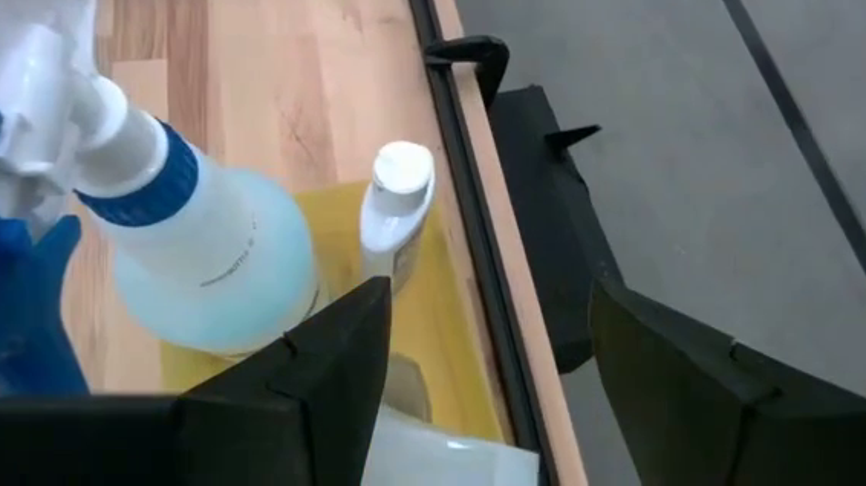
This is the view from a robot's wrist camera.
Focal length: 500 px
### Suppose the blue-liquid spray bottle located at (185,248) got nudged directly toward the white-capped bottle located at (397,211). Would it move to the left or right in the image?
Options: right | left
right

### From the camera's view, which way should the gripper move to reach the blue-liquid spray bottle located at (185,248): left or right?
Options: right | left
left

